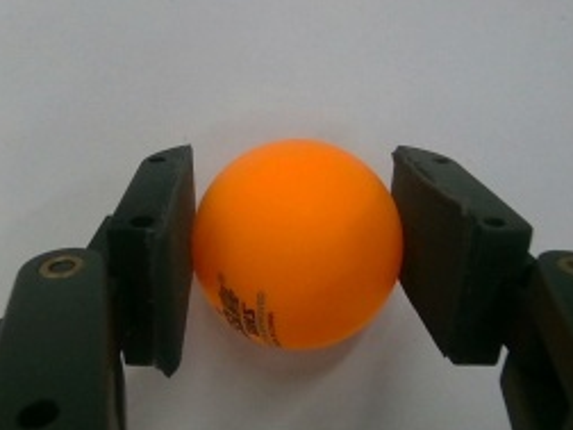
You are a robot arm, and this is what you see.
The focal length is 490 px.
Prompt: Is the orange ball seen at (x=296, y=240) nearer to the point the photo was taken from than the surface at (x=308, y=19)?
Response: Yes

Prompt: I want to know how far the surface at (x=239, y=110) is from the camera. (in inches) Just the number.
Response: 4.9

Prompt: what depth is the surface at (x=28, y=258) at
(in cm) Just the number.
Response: 10.6

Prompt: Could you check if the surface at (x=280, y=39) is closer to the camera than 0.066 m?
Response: No

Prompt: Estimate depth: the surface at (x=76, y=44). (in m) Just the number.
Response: 0.123

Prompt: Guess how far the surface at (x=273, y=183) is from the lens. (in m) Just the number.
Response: 0.088

